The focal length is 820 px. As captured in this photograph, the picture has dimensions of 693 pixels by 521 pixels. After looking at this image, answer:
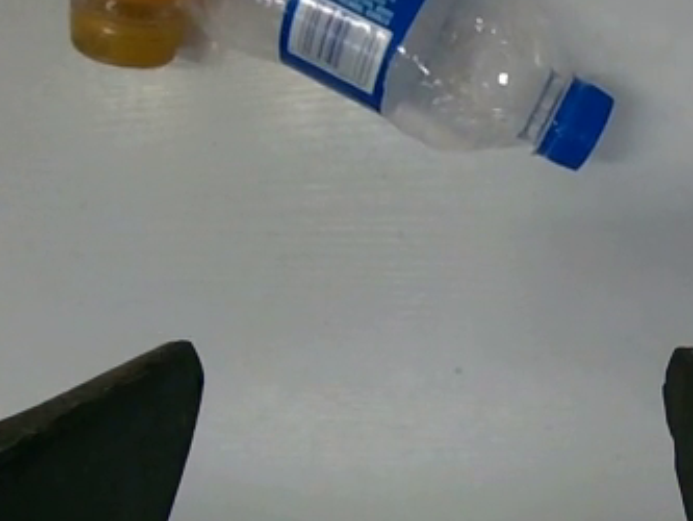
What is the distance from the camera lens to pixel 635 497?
0.330m

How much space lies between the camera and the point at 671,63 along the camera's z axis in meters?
0.290

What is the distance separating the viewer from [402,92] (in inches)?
10.77

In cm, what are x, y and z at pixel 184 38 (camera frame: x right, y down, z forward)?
(-6.5, -9.1, 34.7)

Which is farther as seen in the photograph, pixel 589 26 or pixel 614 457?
pixel 614 457

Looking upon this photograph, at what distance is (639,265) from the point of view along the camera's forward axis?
1.017 feet

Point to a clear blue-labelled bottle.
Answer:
[402, 40]

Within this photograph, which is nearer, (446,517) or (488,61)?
(488,61)

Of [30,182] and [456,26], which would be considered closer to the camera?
[456,26]

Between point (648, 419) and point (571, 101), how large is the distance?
139 mm

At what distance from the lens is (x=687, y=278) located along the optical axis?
305 mm

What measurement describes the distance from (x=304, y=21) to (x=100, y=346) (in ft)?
0.632

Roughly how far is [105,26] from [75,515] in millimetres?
244

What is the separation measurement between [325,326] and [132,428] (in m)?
0.230

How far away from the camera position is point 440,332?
1.117 feet

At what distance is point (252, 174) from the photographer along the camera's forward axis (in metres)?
0.350

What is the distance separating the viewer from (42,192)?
38.2 centimetres

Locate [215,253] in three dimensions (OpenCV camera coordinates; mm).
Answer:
(-55, -3, 363)
